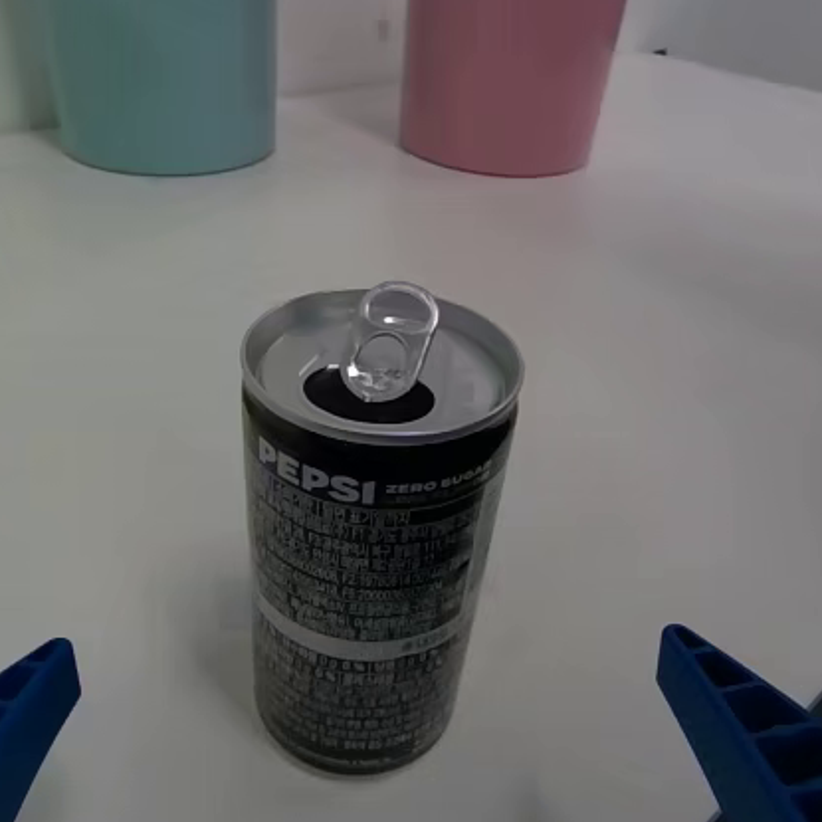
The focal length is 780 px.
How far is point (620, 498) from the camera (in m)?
0.273
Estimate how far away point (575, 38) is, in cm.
51.2
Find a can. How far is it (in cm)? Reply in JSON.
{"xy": [381, 539], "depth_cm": 13.7}
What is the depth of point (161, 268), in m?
0.407
